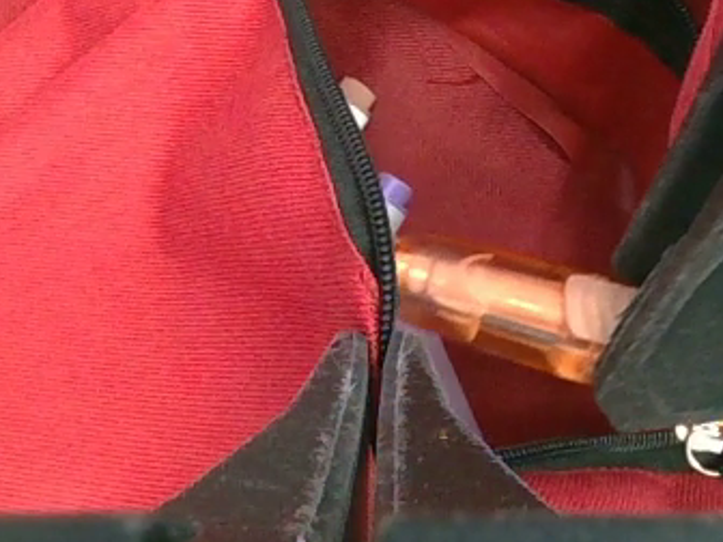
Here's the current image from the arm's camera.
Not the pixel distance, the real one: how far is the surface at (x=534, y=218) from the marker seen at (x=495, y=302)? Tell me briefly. Looks like 0.093 m.
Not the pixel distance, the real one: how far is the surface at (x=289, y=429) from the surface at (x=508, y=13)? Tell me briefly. Looks like 0.177 m.
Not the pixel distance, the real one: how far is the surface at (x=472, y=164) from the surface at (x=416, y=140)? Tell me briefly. Looks like 0.017 m.
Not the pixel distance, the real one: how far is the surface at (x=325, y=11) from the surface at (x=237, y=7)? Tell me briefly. Looks like 0.046 m.
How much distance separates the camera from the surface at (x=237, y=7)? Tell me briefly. Roughly 0.211 m.
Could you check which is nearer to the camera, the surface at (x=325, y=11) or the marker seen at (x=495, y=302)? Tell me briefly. That's the marker seen at (x=495, y=302).
